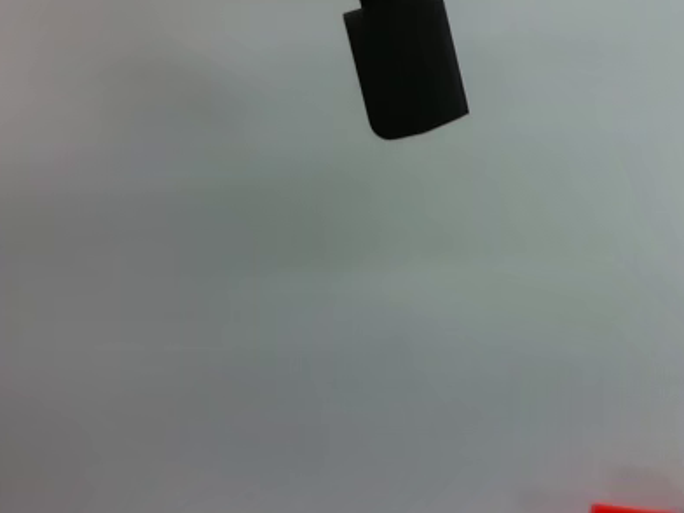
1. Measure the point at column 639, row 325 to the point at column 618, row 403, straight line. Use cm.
around 2.0cm
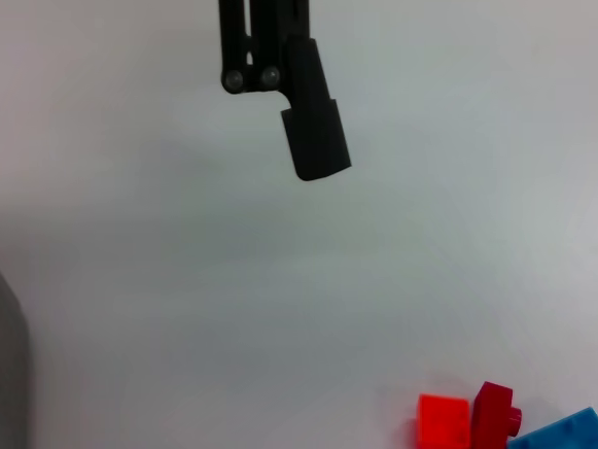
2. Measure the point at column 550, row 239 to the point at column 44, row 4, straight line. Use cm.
around 29.5cm
